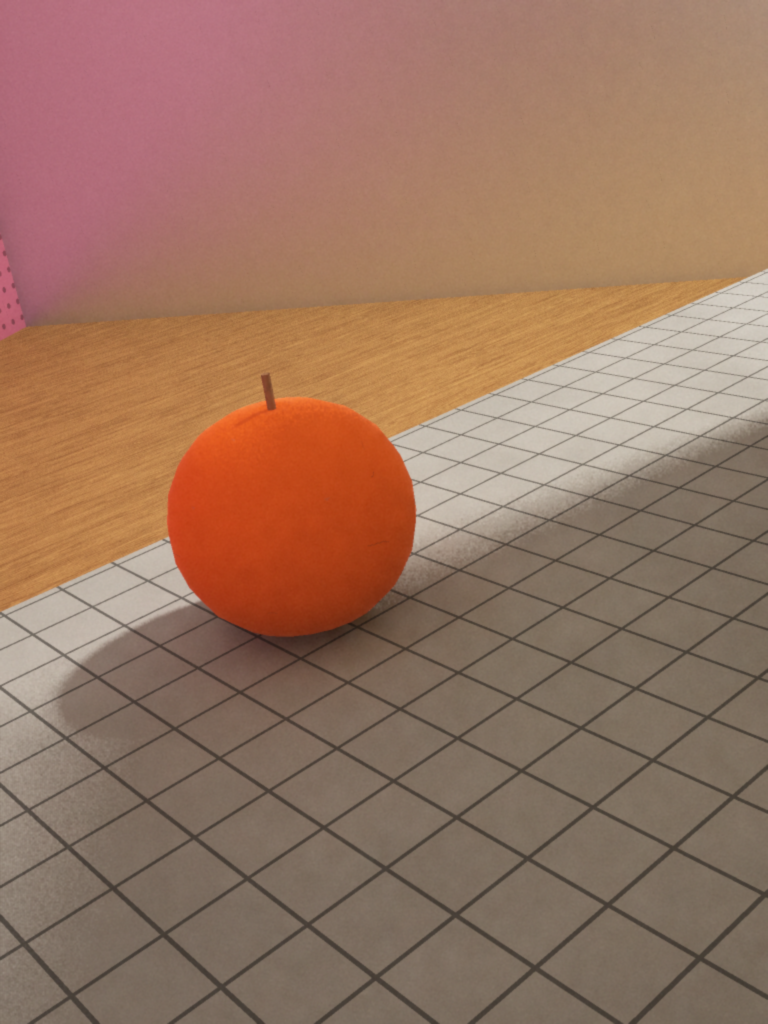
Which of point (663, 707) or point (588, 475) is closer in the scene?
point (663, 707)

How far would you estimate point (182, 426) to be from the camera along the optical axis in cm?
269.3

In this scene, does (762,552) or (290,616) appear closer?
(290,616)

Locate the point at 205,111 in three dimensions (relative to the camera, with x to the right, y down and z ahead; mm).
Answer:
(-509, -1142, 3388)

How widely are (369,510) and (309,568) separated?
22mm

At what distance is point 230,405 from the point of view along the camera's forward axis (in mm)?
2785

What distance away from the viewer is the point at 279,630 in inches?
12.76

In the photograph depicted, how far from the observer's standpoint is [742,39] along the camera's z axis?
114.88 inches

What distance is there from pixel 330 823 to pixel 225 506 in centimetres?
8.9

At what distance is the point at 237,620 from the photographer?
0.325m

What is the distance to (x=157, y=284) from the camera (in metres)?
3.669

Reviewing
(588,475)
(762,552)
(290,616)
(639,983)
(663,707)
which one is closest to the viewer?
(639,983)

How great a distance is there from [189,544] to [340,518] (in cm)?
4.2

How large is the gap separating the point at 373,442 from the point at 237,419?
0.038 m

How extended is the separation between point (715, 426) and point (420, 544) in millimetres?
132

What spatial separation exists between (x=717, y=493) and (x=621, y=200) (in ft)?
9.651

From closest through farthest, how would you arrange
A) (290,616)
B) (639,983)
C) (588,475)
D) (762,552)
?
(639,983) < (290,616) < (762,552) < (588,475)

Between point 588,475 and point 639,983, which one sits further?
point 588,475

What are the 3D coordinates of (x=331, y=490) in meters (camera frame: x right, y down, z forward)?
(-0.014, -0.006, 0.308)

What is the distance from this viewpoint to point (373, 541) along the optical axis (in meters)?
0.315

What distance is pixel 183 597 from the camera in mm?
376

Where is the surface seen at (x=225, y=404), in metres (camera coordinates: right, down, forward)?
(-0.373, -0.253, 2.797)

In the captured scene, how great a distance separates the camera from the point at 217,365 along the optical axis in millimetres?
3116
